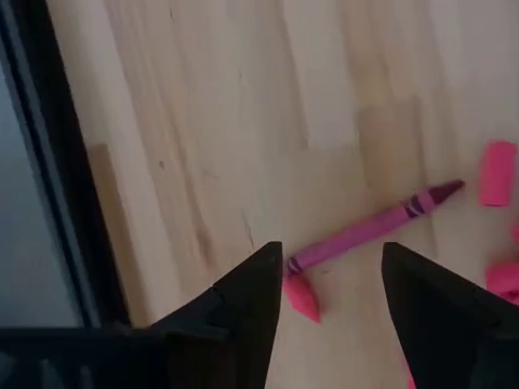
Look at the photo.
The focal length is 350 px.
In an unaltered print of this photo, which half, left or right, should you tell a friend to check for the red crayon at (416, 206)? -> right
Is the short pink stub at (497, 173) inside a full-height crop that spans from the image's left edge to the gripper? -> no
Reading this photo left to right like a line of text, which comes first, the short pink stub or the red crayon? -> the red crayon
